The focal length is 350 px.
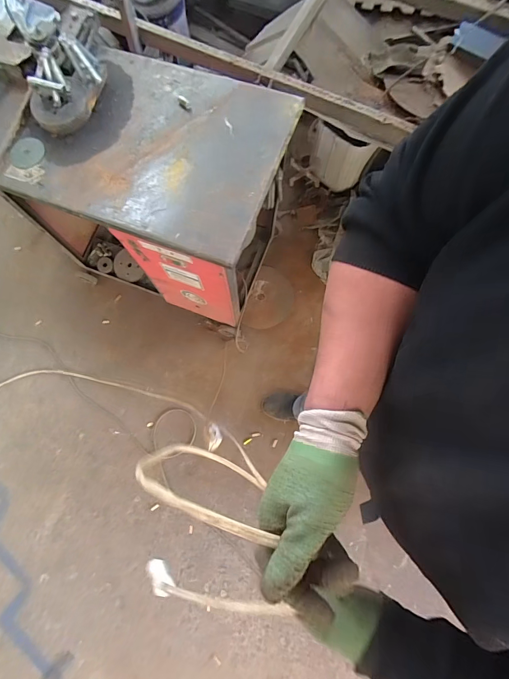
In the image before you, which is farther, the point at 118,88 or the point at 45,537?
the point at 45,537

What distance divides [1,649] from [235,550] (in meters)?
0.868

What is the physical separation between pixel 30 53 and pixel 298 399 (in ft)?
4.080

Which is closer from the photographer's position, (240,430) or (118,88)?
(118,88)

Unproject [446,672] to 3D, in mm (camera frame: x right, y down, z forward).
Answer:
(190, 333, 360)

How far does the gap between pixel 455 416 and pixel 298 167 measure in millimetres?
1453

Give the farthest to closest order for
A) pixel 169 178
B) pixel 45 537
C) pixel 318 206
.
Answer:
1. pixel 318 206
2. pixel 45 537
3. pixel 169 178

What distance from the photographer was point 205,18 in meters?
1.637

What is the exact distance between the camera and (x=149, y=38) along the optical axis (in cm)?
103.1

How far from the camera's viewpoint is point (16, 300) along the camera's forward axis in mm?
1394

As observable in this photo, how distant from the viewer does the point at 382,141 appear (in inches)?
42.34

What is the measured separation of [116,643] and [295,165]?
75.26 inches

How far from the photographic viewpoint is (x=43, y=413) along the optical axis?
1251 millimetres

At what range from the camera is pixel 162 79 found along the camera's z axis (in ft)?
2.859

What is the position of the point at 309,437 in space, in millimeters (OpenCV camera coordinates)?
(48, 89, 318)

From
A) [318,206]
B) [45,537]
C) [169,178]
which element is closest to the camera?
[169,178]

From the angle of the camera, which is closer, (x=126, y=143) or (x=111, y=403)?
(x=126, y=143)

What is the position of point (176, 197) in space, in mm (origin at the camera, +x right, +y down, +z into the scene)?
(-186, -333, 811)

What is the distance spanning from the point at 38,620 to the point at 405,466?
58.24 inches

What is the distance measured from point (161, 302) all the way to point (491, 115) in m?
1.237

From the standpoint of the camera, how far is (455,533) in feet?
0.947

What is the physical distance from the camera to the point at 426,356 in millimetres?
278

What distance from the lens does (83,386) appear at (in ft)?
4.317
